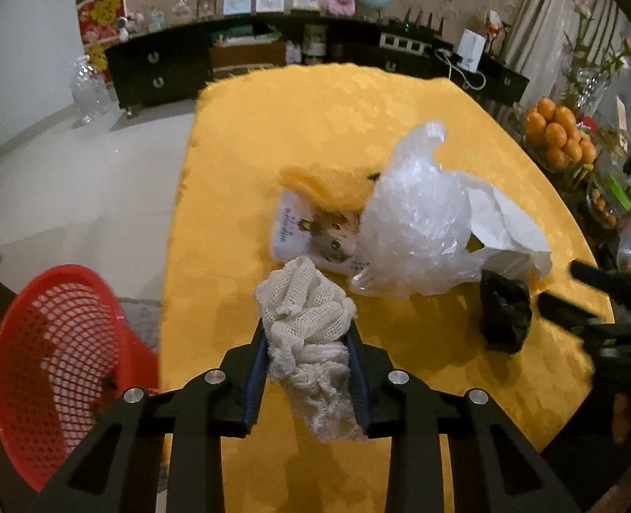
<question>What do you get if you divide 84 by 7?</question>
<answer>You get 12.</answer>
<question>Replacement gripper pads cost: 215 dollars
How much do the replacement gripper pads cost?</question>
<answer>The replacement gripper pads cost 215 dollars.</answer>
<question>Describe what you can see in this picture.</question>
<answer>A gripper holds a bunched-up whitish mesh cloth over a table with a yellow cloth, where plastic bags and a printed packet lie, with a basket to the left and a dark sideboard behind.</answer>
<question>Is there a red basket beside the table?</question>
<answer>Yes, there is.</answer>
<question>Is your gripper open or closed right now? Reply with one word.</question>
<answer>Closed</answer>
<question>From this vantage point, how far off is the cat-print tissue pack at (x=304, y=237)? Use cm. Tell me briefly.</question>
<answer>The depth of the cat-print tissue pack at (x=304, y=237) is 18.1 cm.</answer>
